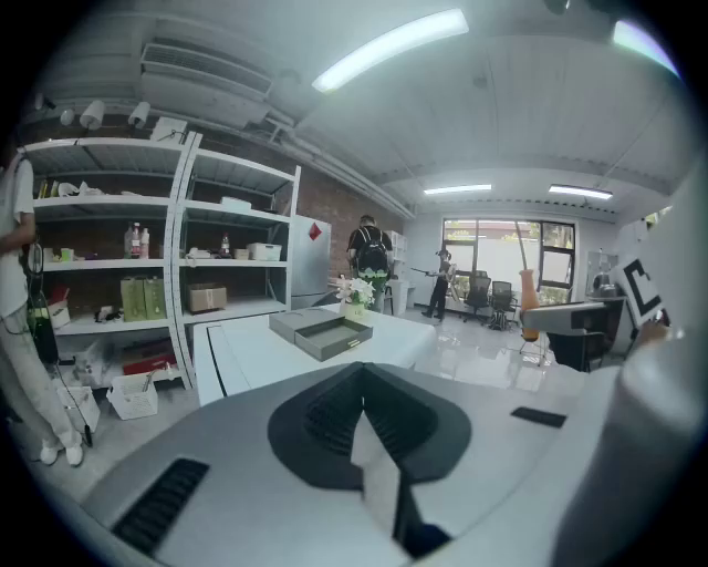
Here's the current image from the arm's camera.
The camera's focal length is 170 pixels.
[request] Is the distance from the camera to the counter at (266, 349) smaller than the distance from the camera to the point at (227, 297)? Answer in JSON.
[reply] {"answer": true}
[request] Determine the distance from the point at (227, 297) to the container at (321, 329). Report lengths in feet. Roughly is fine. Answer in JSON.
[reply] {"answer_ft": 5}
[request] Find out if the point at (398, 330) is farther than 5.1 ft from the camera
Answer in JSON.
[reply] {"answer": false}
[request] Looking at this photo, what's the depth of the point at (293, 251)? Report lengths in feet. Roughly is fine. Answer in JSON.
[reply] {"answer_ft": 5}
[request] Which lies at a shorter distance from the camera: the container at (321, 329) or the point at (264, 296)? Answer in JSON.
[reply] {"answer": "container at (321, 329)"}
[request] What distance separates the counter at (266, 349) from the point at (264, 296)? Report lengths in feet. Roughly is fine. Answer in JSON.
[reply] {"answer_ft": 5}
[request] Depth reading at the point at (276, 288)? Report lengths in feet. Roughly is fine. Answer in JSON.
[reply] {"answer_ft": 6}
[request] Please report the distance between the lens and the point at (376, 134). Report lengths in feet. Roughly is fine. Answer in JSON.
[reply] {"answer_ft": 6}
